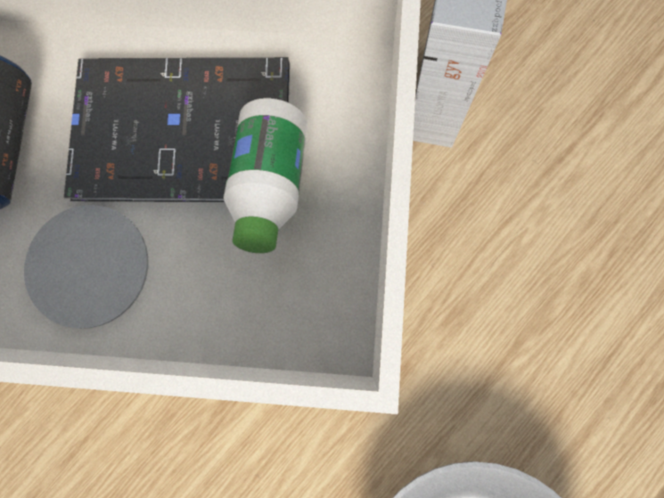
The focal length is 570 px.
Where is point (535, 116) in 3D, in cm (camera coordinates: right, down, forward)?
(16.7, -10.9, 46.7)

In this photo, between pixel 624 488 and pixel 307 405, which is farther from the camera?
pixel 624 488

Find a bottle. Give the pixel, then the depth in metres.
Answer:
[265,172], 0.385 metres

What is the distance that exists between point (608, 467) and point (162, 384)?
0.33m

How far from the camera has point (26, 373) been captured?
280 mm

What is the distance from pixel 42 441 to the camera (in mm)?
441

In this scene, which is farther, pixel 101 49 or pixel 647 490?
pixel 101 49

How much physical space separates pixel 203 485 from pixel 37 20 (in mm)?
416

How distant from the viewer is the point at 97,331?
17.75 inches

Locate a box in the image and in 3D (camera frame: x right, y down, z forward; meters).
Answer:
(456, 57), at (0.072, -0.111, 0.330)

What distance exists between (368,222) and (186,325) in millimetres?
165

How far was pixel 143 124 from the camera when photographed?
0.47 metres

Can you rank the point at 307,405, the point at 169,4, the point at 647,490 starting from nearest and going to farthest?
the point at 307,405, the point at 647,490, the point at 169,4

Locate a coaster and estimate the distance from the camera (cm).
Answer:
(86, 266), 45.7 cm

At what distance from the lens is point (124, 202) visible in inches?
18.45

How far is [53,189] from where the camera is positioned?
47.4cm

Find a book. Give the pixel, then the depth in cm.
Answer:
[162,125], 46.7 cm

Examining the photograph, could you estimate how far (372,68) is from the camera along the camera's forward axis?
479 millimetres

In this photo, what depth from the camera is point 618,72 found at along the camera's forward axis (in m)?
0.47

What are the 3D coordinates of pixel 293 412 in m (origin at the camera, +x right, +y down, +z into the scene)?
(-0.029, 0.125, 0.435)

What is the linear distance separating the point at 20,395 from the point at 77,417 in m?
0.05
